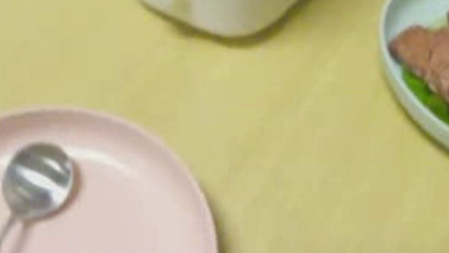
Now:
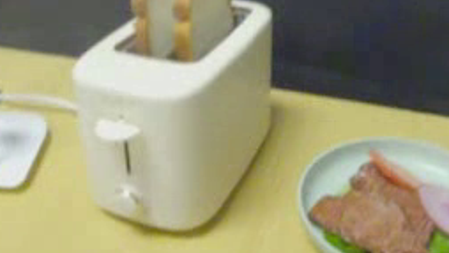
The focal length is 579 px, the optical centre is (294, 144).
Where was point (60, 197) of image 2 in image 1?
out of view
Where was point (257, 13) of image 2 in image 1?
out of view
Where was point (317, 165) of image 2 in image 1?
out of view
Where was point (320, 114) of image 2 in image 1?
out of view
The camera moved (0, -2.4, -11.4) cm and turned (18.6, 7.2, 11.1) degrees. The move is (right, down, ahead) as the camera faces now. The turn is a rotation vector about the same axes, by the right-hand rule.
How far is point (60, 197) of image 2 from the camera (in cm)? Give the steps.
Match in image 1: out of view, so can't triangulate
Depth by eye ≈ 57.4 cm
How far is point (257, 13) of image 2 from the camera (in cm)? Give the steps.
Match in image 1: out of view, so can't triangulate
Depth by eye ≈ 59.9 cm
